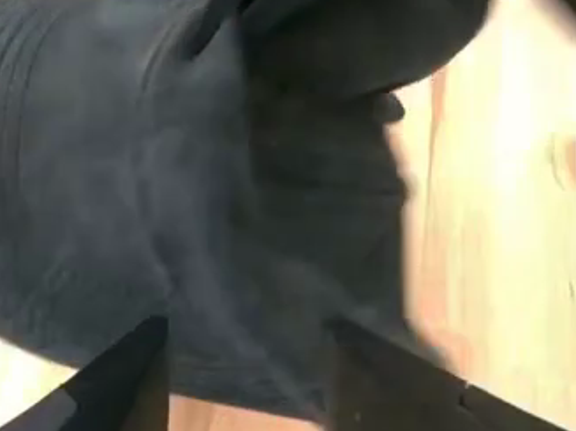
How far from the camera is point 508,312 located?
1.209ft

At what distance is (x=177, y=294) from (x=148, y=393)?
0.079m

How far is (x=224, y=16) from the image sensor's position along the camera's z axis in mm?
151

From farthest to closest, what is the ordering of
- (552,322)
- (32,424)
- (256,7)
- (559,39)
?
(559,39)
(552,322)
(256,7)
(32,424)

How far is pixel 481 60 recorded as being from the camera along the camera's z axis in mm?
452

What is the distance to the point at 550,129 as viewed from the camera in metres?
0.426

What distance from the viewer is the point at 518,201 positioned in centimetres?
40.2

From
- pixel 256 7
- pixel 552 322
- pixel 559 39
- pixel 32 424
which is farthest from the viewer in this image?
pixel 559 39

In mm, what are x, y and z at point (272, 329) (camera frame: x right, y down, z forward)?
(-5, 31, 155)

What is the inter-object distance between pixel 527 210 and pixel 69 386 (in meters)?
0.375

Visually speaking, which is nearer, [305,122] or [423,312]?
[305,122]

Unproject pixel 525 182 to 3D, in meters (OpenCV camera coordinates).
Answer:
(0.155, -0.021, 0.408)

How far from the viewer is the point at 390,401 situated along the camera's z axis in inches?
3.04

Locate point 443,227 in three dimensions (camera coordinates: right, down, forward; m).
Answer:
(0.099, 0.009, 0.393)

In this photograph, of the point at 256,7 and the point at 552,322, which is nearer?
the point at 256,7

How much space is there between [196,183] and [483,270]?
27.6cm

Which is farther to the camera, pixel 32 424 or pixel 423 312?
pixel 423 312

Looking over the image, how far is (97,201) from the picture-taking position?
15.8cm

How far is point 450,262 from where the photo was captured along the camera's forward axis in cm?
38.2

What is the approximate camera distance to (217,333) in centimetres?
15.5

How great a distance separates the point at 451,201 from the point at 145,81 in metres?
0.287

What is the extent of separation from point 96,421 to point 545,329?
350 millimetres
